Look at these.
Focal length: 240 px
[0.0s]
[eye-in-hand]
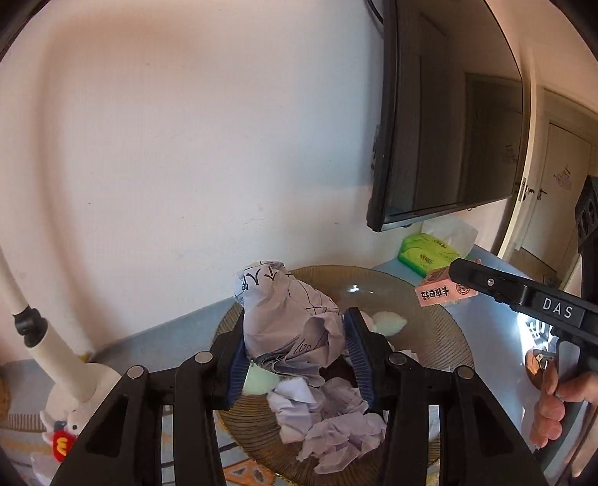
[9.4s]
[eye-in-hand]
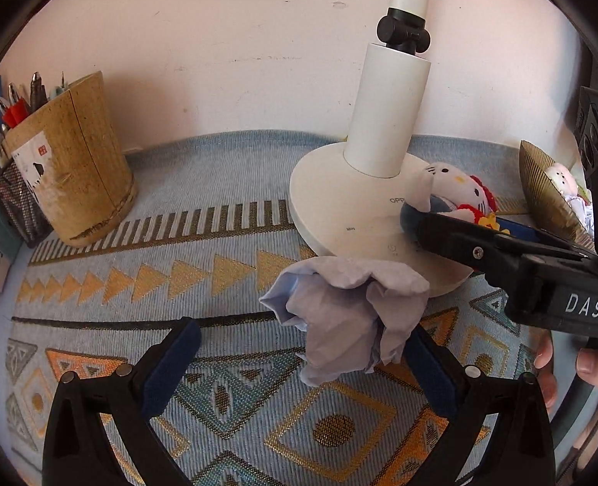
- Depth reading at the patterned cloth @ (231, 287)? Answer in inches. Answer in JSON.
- {"answer_in": 5.1}
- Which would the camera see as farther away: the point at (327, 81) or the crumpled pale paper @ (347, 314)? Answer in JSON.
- {"answer": "point at (327, 81)"}
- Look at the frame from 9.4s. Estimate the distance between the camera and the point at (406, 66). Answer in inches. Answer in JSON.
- {"answer_in": 4.1}
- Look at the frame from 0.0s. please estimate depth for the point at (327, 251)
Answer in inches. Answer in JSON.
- {"answer_in": 13.3}
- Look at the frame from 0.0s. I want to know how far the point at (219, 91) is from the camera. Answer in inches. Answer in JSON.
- {"answer_in": 6.8}
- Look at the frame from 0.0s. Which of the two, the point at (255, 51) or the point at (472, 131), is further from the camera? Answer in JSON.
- {"answer": "point at (472, 131)"}
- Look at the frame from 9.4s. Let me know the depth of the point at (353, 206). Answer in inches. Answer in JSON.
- {"answer_in": 6.0}
